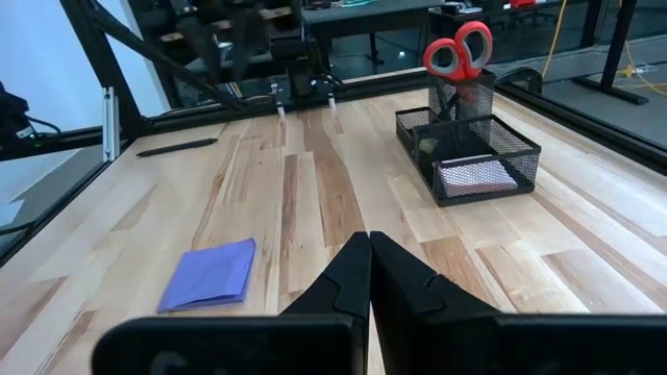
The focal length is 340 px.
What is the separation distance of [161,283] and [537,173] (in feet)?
1.37

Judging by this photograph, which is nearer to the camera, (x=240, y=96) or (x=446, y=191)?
(x=446, y=191)

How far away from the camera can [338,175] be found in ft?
1.45

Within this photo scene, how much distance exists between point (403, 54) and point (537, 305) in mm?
3398

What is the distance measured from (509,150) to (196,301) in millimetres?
366

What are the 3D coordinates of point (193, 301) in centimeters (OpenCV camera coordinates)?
(-12.4, 9.8, 28.7)

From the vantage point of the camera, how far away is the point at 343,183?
42.4 cm

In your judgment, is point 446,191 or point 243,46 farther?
point 243,46

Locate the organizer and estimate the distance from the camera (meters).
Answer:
(469,146), 0.433 meters

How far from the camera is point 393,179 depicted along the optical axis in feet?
1.36

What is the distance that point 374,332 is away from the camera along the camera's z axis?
24.4cm

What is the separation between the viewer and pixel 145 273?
0.33 meters

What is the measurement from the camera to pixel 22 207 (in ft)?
1.52

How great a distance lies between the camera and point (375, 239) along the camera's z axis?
0.10 m

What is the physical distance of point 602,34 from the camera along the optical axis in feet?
11.30

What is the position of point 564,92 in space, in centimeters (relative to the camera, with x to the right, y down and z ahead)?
(189.7, -80.2, 279.5)

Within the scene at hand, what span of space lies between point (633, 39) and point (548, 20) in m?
0.76

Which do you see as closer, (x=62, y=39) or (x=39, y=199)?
(x=39, y=199)
